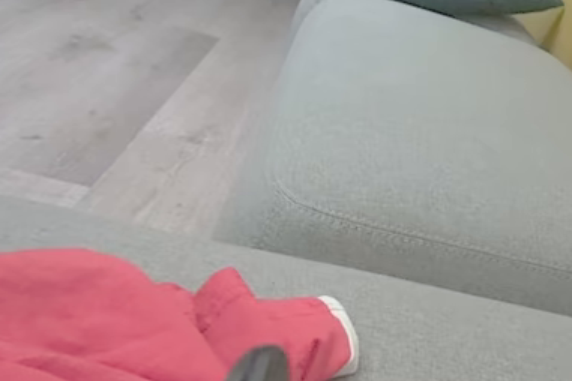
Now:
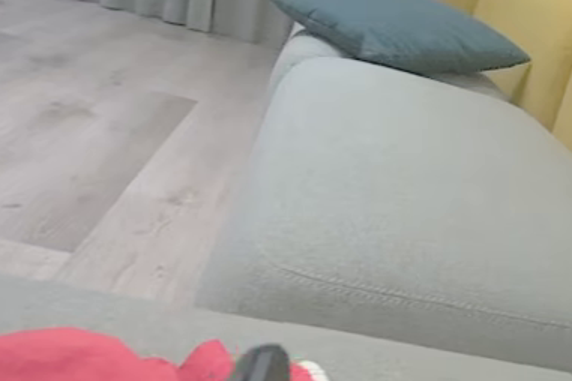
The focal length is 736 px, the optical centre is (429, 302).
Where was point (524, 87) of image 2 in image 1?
[556, 32]
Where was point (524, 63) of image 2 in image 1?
[557, 7]
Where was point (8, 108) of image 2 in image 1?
[28, 39]
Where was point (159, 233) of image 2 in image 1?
[179, 170]
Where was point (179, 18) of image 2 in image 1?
out of view
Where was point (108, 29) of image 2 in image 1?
out of view
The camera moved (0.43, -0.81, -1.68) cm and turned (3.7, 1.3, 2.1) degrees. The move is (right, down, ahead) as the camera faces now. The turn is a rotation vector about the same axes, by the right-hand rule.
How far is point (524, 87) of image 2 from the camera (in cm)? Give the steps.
Match in image 1: (556, 32)
Lens distortion: small
With the camera's turn undone = (556, 32) rotated by (-3.7, -1.3, -2.1) degrees = (527, 82)
Disparity in y = 82 − 87 = -5 px, too small to triangulate
Estimated depth ≈ 185.7 cm
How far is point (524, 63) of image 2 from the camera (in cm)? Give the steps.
Match in image 1: (557, 7)
Lens distortion: small
With the camera's turn undone = (557, 7) rotated by (-3.7, -1.3, -2.1) degrees = (527, 58)
Disparity in y = 58 − 63 = -5 px, too small to triangulate
Estimated depth ≈ 187.2 cm
